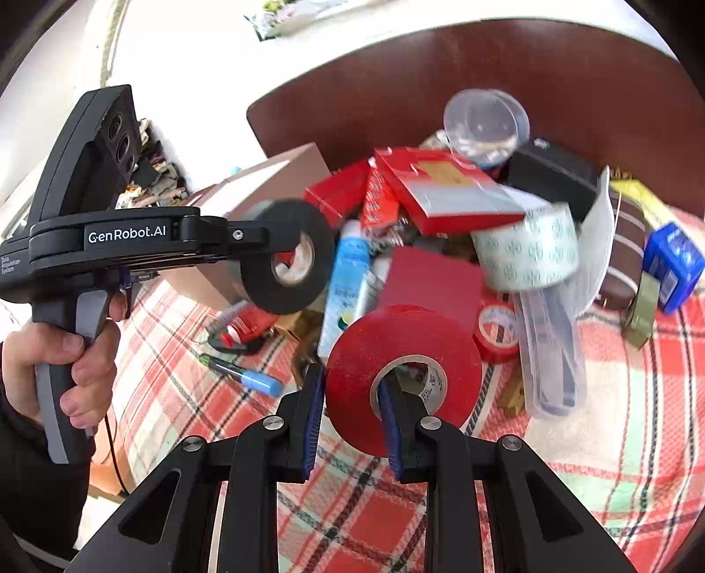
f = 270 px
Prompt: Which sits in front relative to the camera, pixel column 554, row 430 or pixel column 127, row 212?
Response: pixel column 127, row 212

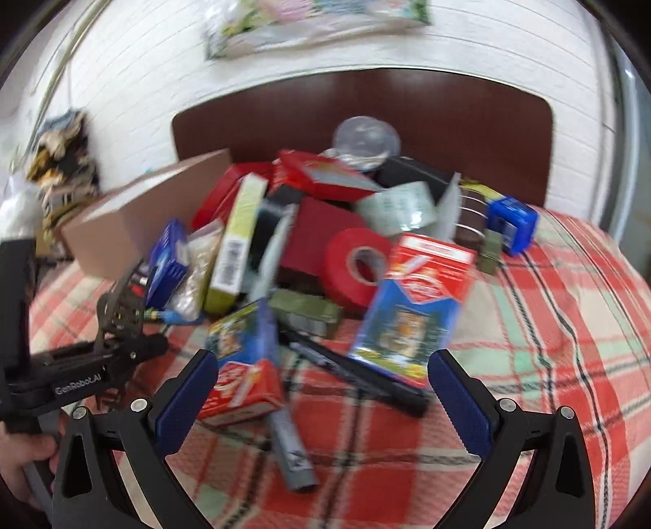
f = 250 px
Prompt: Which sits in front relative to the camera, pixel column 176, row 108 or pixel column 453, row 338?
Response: pixel column 453, row 338

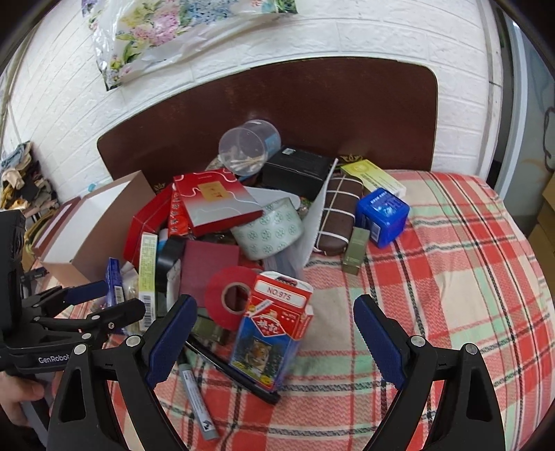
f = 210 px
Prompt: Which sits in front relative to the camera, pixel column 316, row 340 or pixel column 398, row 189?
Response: pixel column 316, row 340

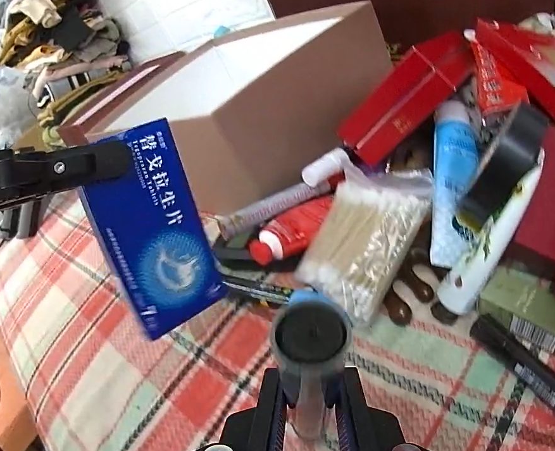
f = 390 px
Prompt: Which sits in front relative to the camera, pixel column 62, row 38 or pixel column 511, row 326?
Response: pixel column 511, row 326

